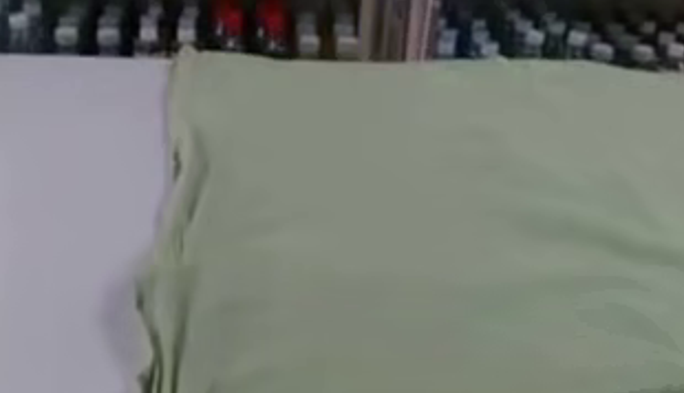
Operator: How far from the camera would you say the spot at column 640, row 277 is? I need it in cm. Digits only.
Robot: 39.4
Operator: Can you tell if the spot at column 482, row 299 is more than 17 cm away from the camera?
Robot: Yes.
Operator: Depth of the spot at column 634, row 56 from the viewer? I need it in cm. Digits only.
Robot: 142.0
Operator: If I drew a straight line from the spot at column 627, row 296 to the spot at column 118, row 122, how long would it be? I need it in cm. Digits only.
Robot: 33.9
